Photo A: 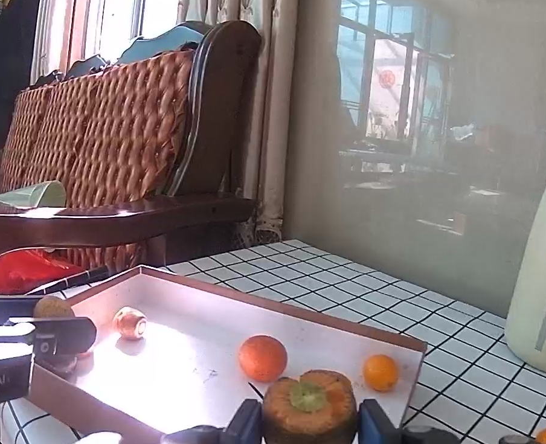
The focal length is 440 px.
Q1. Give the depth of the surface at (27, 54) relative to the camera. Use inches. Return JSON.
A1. {"value_in": 78.8}

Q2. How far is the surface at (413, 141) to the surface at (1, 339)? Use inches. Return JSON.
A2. {"value_in": 25.4}

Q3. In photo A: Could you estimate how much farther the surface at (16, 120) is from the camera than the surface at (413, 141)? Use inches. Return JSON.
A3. {"value_in": 43.3}

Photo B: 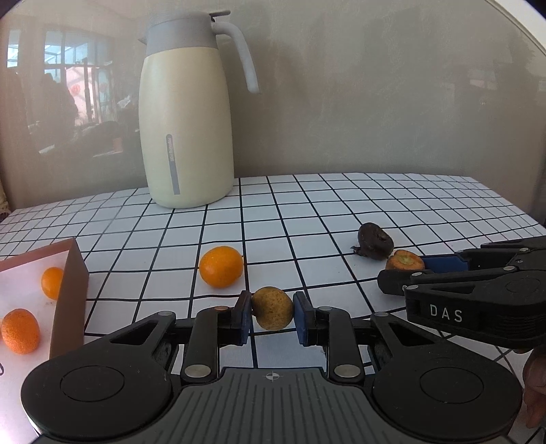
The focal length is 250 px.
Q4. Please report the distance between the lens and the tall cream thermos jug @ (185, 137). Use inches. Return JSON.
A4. {"value_in": 11.3}

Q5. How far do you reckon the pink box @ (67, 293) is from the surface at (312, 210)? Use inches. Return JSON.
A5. {"value_in": 11.5}

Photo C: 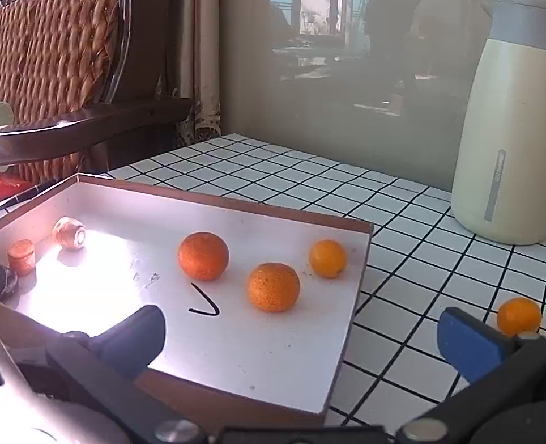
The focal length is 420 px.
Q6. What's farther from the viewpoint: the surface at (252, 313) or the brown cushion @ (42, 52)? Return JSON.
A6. {"value": "brown cushion @ (42, 52)"}

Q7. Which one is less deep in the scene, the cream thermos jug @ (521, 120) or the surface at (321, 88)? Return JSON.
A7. {"value": "cream thermos jug @ (521, 120)"}

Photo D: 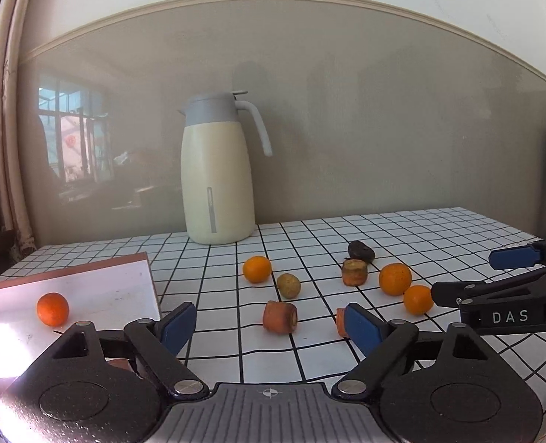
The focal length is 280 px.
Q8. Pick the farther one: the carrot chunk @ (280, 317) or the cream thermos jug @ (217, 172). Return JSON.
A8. {"value": "cream thermos jug"}

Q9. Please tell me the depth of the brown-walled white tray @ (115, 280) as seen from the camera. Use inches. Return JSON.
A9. {"value_in": 12.6}

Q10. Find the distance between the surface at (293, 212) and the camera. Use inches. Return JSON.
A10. {"value_in": 25.3}

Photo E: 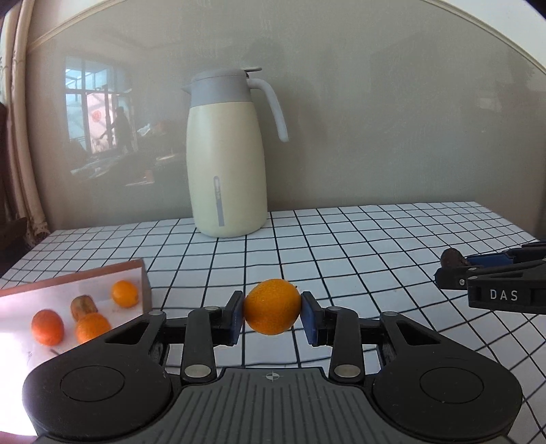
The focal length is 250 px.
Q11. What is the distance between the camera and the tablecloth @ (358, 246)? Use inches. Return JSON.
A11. {"value_in": 15.0}

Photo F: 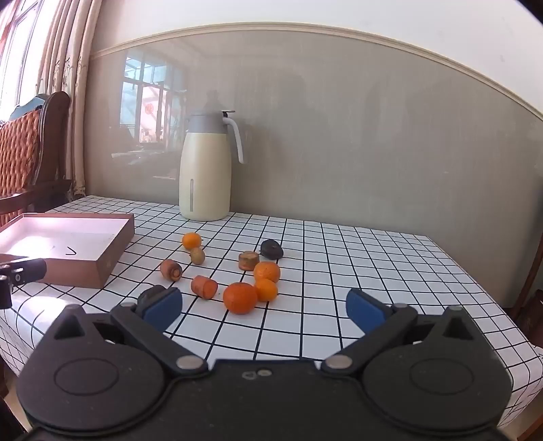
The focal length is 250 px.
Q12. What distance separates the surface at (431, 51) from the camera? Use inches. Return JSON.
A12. {"value_in": 19.9}

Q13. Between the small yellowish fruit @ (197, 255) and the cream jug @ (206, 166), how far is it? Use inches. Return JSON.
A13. {"value_in": 10.2}

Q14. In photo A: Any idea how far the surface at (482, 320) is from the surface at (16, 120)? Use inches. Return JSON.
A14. {"value_in": 78.7}

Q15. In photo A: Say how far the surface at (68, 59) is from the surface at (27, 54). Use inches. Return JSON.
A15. {"value_in": 14.1}

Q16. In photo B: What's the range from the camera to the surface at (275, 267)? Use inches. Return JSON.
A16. {"value_in": 9.3}

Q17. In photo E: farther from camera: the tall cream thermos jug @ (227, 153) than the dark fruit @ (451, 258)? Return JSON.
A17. {"value": true}

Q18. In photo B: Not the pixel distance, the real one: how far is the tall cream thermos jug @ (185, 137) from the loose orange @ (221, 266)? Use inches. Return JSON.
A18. {"value_in": 7.3}

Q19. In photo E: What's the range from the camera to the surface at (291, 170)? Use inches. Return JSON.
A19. {"value_in": 20.5}

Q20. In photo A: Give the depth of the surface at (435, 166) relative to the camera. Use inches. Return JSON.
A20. {"value_in": 25.9}

